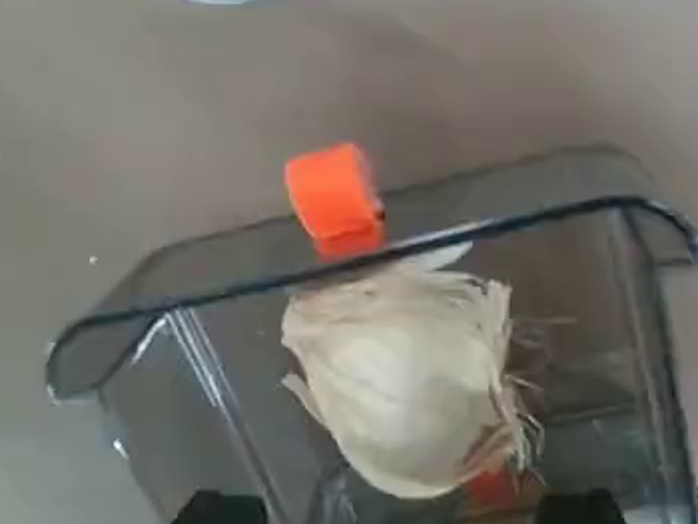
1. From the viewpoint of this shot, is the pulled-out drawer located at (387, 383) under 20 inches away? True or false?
true
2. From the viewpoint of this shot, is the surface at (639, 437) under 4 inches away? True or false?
false
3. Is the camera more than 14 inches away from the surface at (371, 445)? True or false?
false
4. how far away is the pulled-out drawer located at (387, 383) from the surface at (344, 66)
about 4 inches
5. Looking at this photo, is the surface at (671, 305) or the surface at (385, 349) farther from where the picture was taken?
the surface at (671, 305)
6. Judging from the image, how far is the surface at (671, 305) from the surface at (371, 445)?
about 4 inches
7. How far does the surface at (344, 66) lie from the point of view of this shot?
about 9 inches
